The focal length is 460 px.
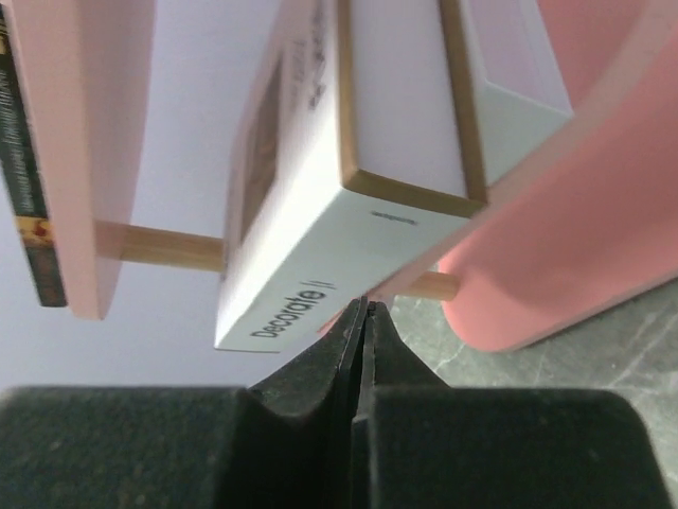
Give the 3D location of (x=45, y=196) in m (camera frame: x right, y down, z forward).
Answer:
(-0.115, -0.023, 0.191)

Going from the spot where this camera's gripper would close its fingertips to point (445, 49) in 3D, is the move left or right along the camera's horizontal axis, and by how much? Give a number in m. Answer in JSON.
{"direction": "right", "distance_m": 0.028}

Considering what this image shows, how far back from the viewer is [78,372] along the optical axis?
2.157 feet

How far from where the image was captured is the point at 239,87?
548 mm

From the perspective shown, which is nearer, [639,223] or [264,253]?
[264,253]

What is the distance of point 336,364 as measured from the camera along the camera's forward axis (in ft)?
0.301

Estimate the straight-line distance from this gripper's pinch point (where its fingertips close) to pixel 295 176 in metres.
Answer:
0.055

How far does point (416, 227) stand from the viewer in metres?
0.139

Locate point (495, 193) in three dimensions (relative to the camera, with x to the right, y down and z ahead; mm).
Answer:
(69, -27, 196)

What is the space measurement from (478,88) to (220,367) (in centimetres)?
63.6

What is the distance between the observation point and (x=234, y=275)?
0.261 meters

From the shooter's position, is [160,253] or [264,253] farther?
[160,253]

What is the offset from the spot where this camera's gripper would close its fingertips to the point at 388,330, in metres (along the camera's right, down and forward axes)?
(0.003, 0.001, -0.036)

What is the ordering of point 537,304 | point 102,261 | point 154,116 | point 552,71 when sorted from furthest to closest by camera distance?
point 154,116 → point 537,304 → point 102,261 → point 552,71

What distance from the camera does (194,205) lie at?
59.1cm

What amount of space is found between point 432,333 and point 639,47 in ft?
1.500

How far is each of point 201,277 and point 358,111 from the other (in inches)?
21.48

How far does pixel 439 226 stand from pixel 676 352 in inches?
10.04

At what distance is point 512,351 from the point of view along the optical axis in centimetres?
43.1

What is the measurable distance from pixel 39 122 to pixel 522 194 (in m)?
0.366

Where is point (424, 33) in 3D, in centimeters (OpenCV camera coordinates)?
(2.9, -7.5, 15.4)

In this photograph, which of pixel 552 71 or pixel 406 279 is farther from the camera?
pixel 406 279

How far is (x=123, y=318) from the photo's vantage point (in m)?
0.638

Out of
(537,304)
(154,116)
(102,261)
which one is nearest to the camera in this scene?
(102,261)

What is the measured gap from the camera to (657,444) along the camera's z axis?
11.37 inches

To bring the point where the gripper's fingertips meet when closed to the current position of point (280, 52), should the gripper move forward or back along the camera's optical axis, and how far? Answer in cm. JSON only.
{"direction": "forward", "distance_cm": 8.0}

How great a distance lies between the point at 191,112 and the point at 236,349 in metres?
0.359
